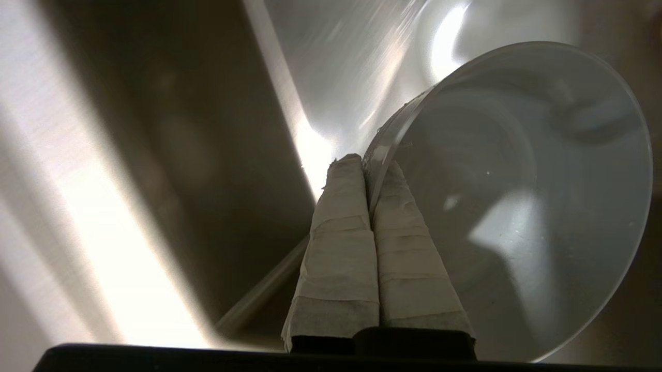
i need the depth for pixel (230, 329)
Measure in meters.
0.325
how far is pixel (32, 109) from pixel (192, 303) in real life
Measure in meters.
0.202
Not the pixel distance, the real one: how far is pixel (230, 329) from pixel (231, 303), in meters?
0.026
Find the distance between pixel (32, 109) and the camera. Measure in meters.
0.245
